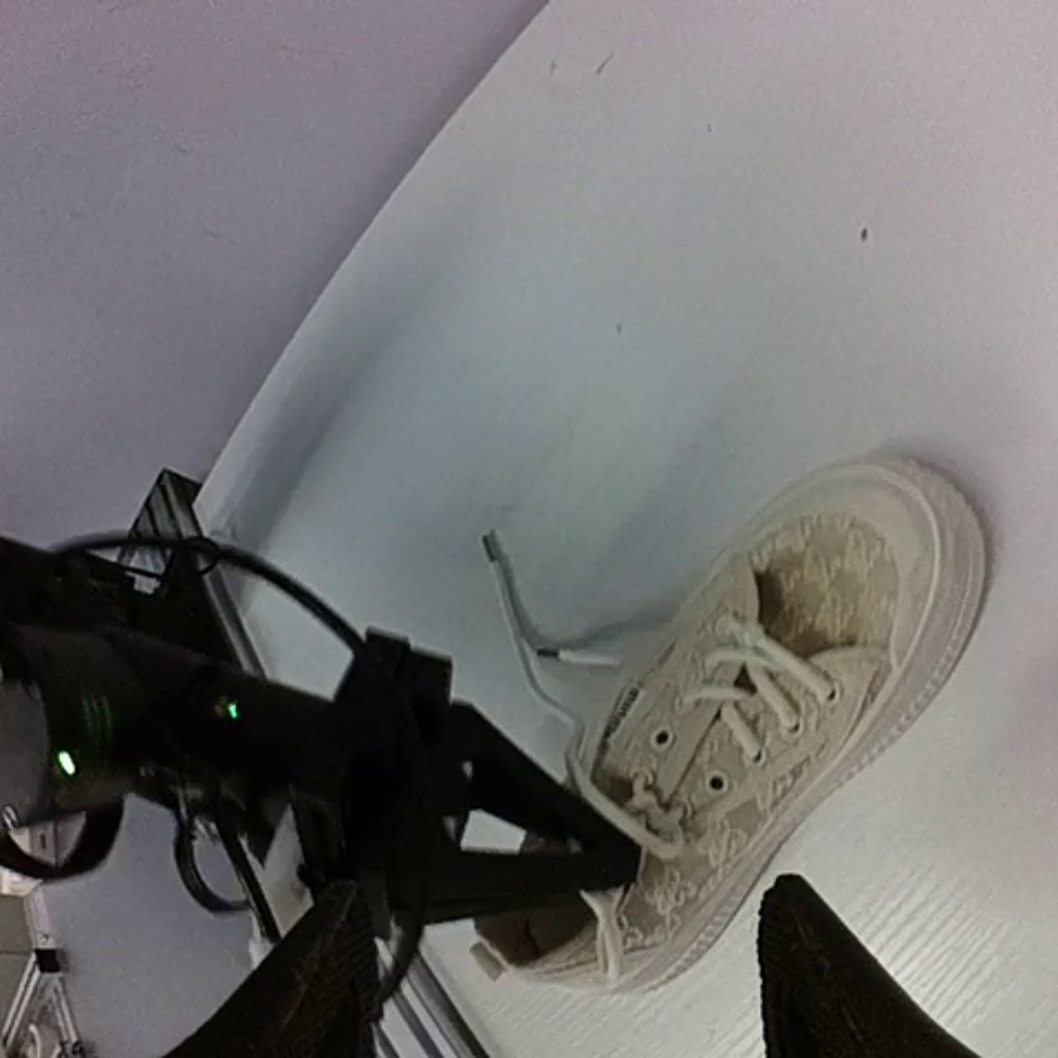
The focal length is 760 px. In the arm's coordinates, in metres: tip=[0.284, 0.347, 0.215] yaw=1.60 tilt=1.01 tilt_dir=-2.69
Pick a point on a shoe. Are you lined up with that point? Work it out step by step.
Shoe: at (821, 633)
Going straight down, the gripper lands at: (887, 850)
Offset right in the image ≈ -0.011 m
Offset up in the image ≈ 0.084 m
Image right, in the arm's axes = (cos(yaw), sin(yaw)) = (cos(1.60), sin(1.60)) = (-0.029, 1.000)
Image up, in the arm's axes = (-sin(yaw), cos(yaw)) = (-1.000, -0.029)
Move = offset right × image right + offset up × image up = -0.011 × (-0.029, 1.000) + 0.084 × (-1.000, -0.029) = (-0.084, -0.013) m
New position = tip + move = (0.284, 0.347) + (-0.084, -0.013) = (0.200, 0.334) m
Length of the move = √((-0.084)² + (-0.013)²) = 0.085 m
Lined up (within 0.02 m)? 0.085 ≥ 0.02, so no
